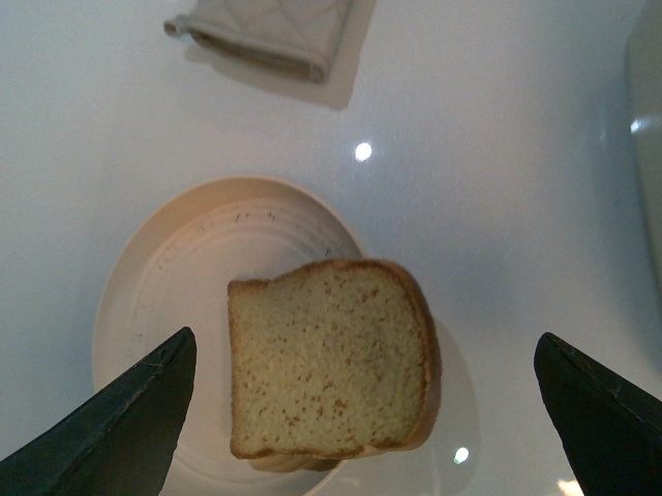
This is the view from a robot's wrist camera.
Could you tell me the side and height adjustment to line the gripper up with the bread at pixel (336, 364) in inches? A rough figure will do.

left 0 inches, down 4 inches

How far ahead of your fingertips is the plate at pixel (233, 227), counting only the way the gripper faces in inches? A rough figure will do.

approximately 8 inches

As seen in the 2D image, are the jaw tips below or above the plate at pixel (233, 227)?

below

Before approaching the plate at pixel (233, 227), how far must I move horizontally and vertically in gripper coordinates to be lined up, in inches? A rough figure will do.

left 3 inches, down 3 inches

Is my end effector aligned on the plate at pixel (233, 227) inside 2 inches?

nope

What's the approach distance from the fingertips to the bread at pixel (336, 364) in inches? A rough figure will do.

approximately 3 inches

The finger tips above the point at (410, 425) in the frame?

yep

